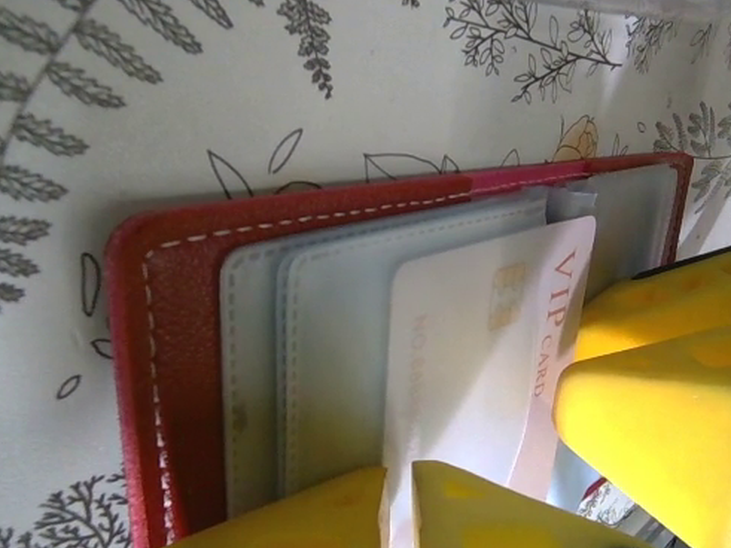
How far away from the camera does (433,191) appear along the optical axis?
0.305 feet

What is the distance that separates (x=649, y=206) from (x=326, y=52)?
0.361 feet

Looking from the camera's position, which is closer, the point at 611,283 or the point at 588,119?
the point at 588,119

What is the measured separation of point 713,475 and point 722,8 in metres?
0.132

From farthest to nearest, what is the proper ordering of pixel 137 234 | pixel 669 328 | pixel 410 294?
pixel 669 328
pixel 410 294
pixel 137 234

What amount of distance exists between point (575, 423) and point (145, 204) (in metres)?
0.088

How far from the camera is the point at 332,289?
78 mm

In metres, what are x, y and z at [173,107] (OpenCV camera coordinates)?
(-0.021, -0.018, 0.064)

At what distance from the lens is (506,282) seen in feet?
0.335

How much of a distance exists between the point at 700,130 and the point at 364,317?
0.142m

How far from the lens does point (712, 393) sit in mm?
88

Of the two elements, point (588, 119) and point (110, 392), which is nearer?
point (110, 392)

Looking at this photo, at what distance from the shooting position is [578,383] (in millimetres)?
109

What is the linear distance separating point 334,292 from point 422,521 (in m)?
0.031

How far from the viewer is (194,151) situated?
0.219ft

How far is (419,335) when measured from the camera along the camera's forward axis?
0.091 metres

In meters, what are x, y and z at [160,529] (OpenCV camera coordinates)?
(-0.026, 0.032, 0.073)

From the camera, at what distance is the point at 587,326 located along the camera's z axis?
0.429 feet

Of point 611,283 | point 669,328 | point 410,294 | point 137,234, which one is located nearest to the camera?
point 137,234

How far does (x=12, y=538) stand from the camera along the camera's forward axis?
6.5 cm

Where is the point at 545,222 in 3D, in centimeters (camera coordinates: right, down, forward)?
(3.5, -1.0, 11.1)

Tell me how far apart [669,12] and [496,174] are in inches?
2.87
